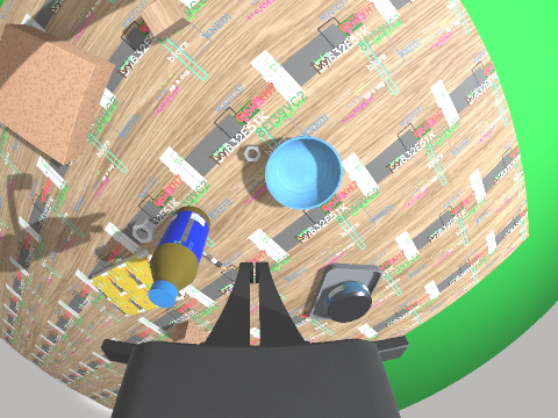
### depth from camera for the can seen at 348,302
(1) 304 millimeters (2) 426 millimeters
2

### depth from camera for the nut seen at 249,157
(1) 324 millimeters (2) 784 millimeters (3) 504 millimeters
1

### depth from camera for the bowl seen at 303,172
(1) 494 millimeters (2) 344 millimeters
2

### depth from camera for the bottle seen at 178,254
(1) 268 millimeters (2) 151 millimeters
1

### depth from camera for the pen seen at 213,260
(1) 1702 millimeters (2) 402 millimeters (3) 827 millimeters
2

